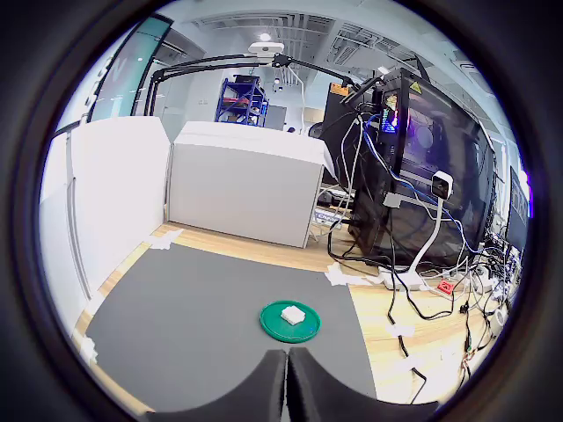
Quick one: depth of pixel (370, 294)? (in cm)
42 cm
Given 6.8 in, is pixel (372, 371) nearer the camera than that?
No
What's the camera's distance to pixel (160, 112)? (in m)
3.07 m
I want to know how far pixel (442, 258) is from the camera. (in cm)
53 cm
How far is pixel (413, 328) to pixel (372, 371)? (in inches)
5 in
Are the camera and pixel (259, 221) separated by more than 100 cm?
No
